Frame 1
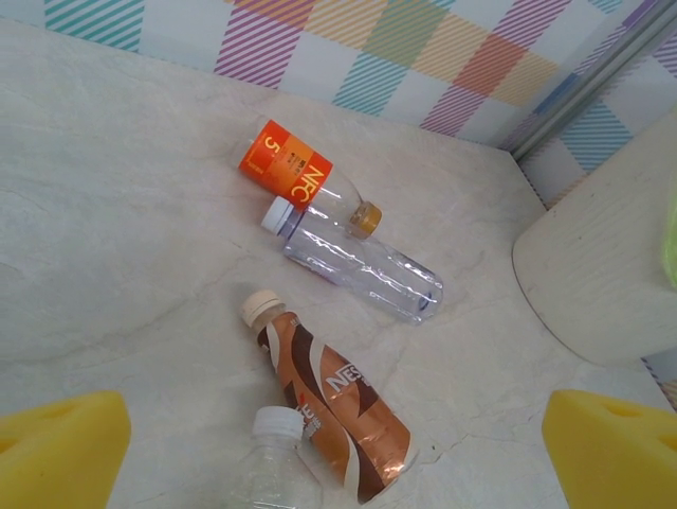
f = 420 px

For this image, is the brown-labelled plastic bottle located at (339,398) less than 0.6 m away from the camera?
Yes.

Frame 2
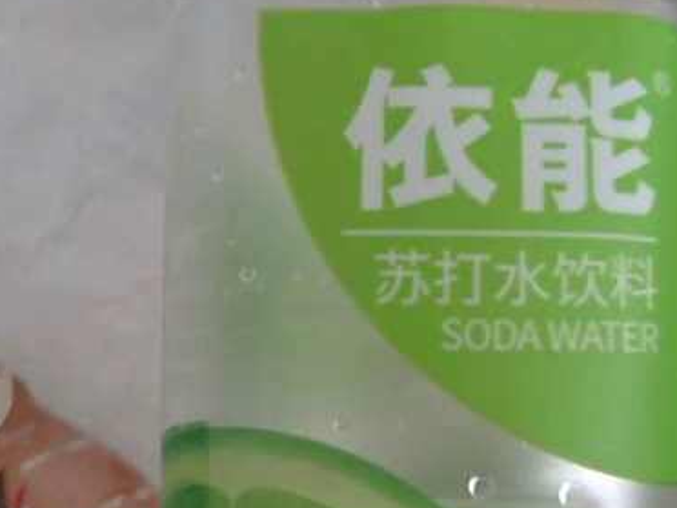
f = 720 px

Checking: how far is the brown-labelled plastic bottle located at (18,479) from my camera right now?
Around 0.236 m.

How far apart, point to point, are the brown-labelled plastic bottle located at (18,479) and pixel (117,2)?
Around 0.347 m.

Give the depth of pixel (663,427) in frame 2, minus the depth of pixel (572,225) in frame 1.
-0.445 m.

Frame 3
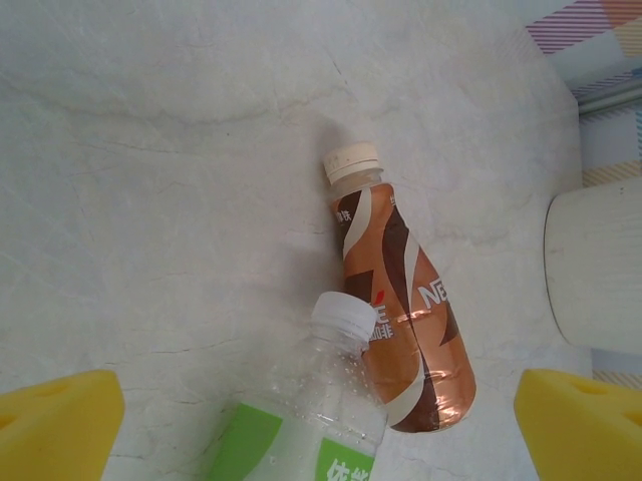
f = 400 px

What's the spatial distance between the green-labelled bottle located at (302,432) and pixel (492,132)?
Around 0.389 m.

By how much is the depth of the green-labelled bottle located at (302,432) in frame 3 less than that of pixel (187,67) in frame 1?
0.334 m.

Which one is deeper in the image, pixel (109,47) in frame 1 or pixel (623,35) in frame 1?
Pixel (623,35) in frame 1.

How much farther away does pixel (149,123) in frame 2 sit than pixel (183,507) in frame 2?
Around 0.365 m.

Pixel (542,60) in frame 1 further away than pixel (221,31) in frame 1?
Yes.

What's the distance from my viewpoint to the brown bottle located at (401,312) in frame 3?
Around 0.207 m.

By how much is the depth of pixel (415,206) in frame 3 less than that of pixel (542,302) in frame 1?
0.217 m.

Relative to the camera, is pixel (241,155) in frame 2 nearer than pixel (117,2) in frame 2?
Yes.

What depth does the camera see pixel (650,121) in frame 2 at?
Around 0.060 m.

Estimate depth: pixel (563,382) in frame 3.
Around 0.080 m.

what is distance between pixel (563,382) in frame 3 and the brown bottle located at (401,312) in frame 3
Around 0.128 m.

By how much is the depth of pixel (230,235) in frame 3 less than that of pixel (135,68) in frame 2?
0.257 m.

